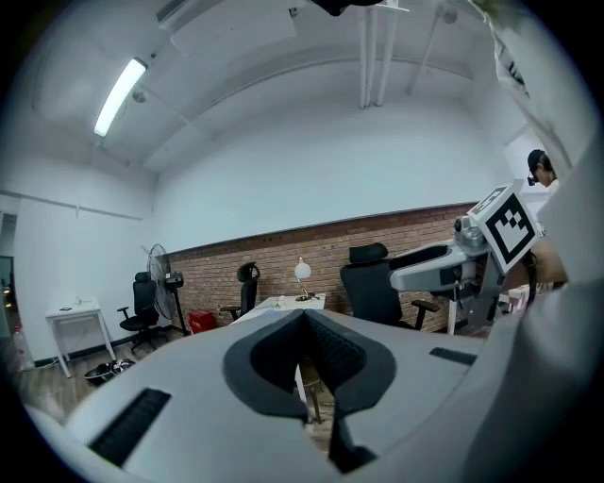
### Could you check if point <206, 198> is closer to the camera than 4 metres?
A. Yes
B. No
A

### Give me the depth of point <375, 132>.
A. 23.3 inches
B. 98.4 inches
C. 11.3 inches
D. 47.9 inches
D

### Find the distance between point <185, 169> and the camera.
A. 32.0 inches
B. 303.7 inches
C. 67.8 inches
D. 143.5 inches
C

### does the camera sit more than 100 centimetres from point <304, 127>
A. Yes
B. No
A

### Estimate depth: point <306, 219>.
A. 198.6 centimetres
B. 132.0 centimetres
B

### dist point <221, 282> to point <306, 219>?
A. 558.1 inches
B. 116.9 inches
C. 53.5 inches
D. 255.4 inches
C

